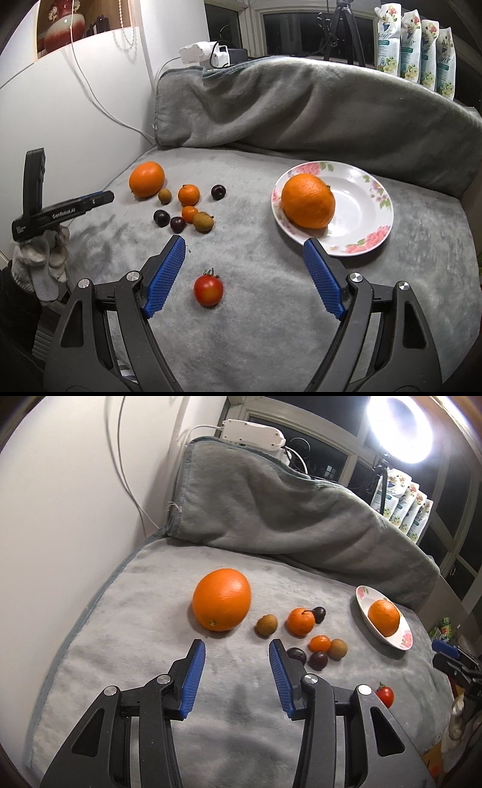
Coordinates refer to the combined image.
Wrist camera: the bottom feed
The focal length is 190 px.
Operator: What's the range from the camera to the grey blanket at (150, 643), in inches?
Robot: approximately 6.6 in
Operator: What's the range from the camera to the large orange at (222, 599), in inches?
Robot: approximately 7.0 in
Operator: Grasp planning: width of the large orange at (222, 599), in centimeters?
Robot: approximately 6.2 cm
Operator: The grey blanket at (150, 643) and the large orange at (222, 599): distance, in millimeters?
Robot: approximately 85 mm
